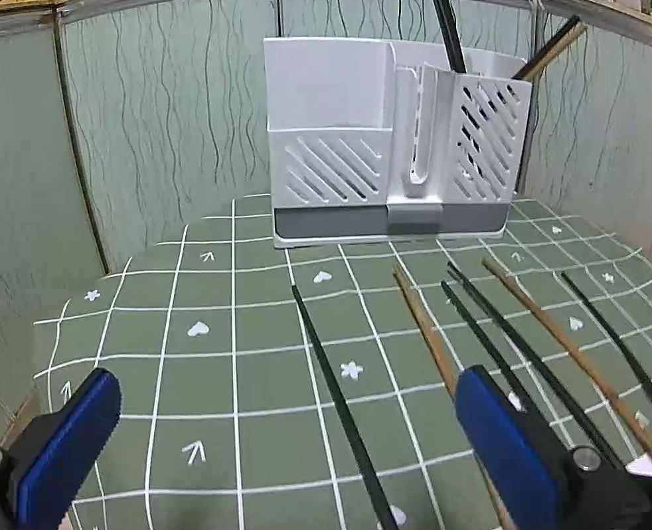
The distance from the camera to the white utensil holder seen at 393,154 comes out to 0.344 m.
Comparing pixel 524,311 with pixel 64,443, the object at greater depth is pixel 524,311.
Looking at the green checked cloth seen at 234,353 and pixel 235,519, what sits nearer the lens is pixel 235,519.
